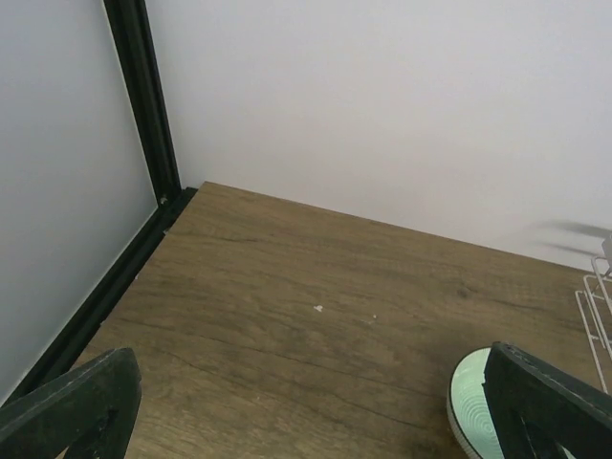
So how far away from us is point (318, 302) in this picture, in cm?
~42.8 centimetres.
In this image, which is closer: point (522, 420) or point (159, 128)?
Point (522, 420).
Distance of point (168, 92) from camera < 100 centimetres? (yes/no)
Yes.
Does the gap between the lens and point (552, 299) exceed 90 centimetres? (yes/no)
No.
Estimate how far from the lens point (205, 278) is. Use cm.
~43.6 centimetres.
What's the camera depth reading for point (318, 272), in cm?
~45.8 centimetres.
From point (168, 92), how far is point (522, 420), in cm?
~49.6 centimetres.
